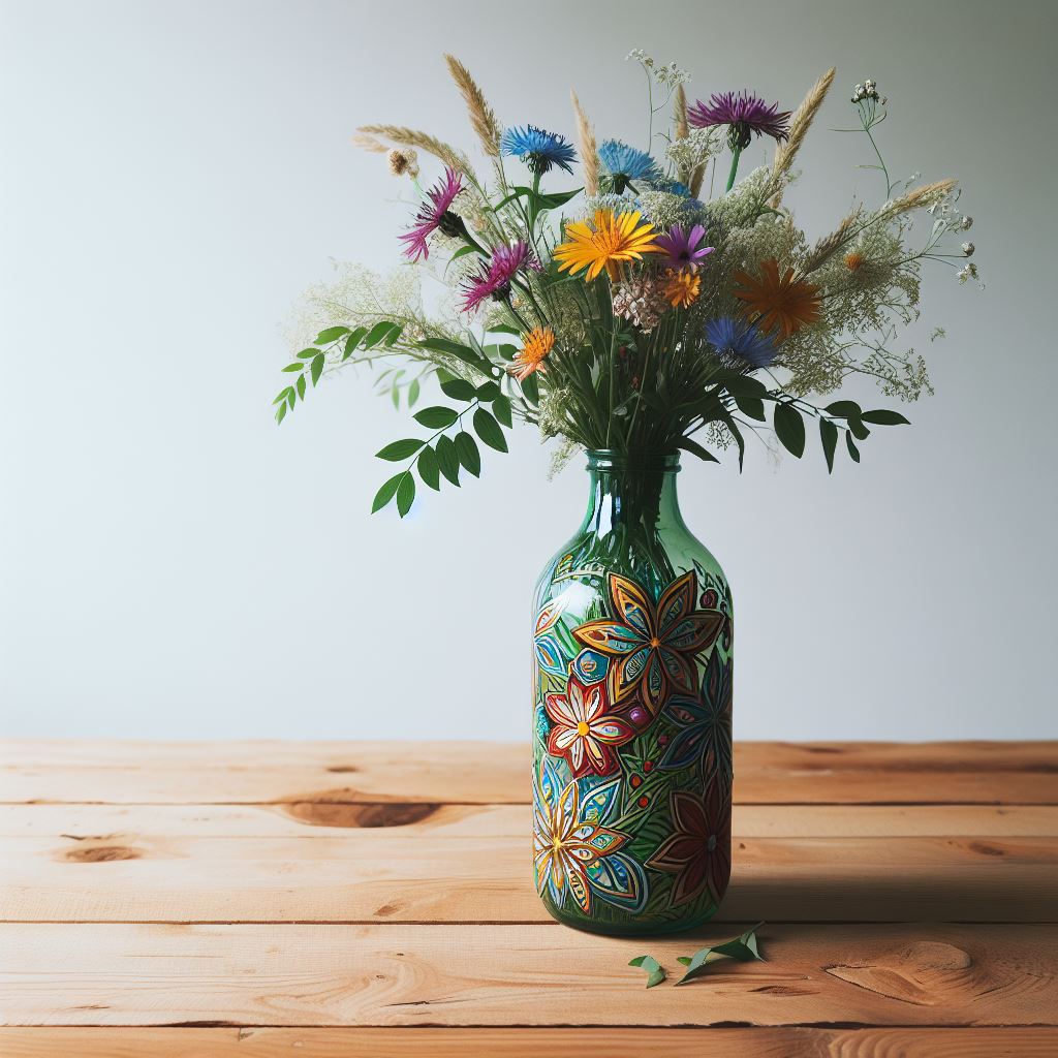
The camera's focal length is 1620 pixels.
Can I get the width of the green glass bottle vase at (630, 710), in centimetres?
9.8 cm wide.
